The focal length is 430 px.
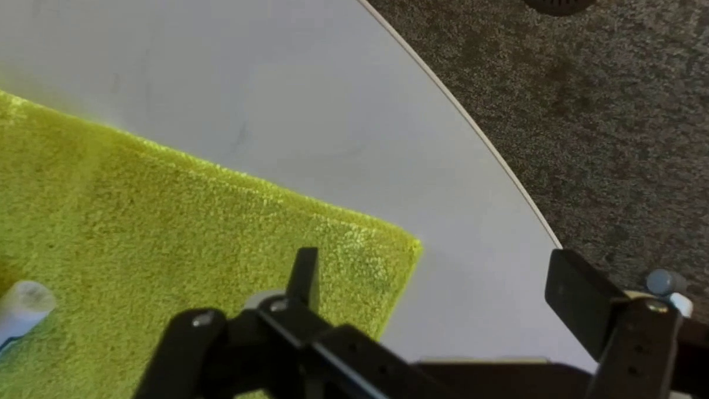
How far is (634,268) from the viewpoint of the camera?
1.122 meters

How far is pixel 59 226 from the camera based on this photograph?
0.191 m

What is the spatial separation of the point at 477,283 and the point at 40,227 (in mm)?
204

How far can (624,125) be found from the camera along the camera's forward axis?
1020mm

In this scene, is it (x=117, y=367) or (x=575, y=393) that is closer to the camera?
(x=575, y=393)

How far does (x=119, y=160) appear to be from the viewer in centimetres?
18.7

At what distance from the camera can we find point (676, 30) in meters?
0.967

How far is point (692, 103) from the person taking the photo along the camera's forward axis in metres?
1.016

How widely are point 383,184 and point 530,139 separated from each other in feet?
2.990

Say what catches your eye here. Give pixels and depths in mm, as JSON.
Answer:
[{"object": "table", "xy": [305, 107], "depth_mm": 194}, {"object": "marker", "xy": [21, 306], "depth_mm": 183}, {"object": "cloth", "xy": [182, 224], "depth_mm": 196}]

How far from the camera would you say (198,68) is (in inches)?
7.36

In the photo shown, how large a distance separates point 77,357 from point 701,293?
143.4 centimetres

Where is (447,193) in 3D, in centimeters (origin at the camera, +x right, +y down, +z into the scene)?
(4.4, -0.3, 20.5)

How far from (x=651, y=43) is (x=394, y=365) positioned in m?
1.170

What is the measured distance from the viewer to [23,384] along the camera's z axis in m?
0.206

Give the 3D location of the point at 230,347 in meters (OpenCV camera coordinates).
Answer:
(-0.031, 0.037, 0.107)

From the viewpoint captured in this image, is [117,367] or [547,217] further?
[547,217]

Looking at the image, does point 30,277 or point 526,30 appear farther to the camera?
point 526,30
